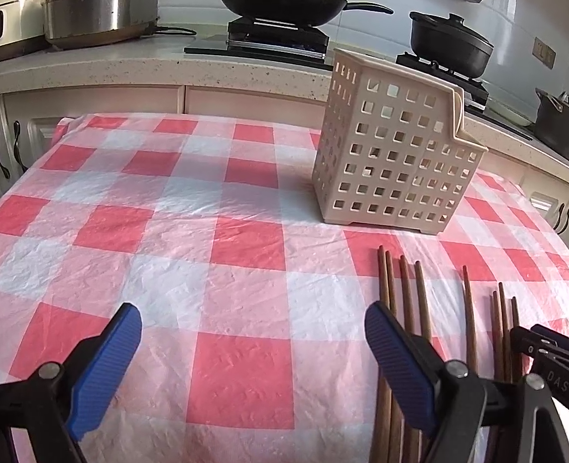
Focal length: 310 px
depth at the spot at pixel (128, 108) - 422mm.
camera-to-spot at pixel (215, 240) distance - 240mm.
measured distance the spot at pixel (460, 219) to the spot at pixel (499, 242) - 63mm.
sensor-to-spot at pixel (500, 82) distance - 960mm.
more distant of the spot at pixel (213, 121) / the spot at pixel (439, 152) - The spot at pixel (213, 121).
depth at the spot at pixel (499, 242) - 326mm.
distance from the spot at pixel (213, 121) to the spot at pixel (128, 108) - 146mm.
